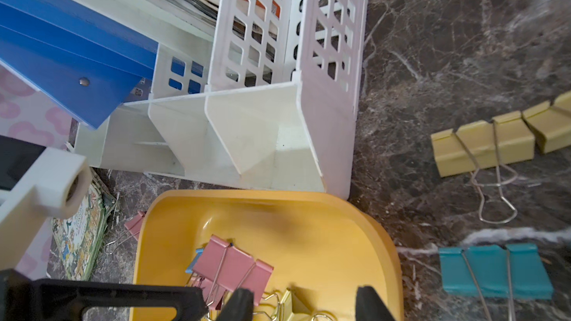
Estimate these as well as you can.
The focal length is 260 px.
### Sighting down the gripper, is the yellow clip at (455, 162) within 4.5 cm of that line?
no

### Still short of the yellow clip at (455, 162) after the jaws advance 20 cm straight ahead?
no

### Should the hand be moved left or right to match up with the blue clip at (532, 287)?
right

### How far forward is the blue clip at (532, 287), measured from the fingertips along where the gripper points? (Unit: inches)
1.2 in

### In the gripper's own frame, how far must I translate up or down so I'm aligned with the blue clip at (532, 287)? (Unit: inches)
down by 1.2 in

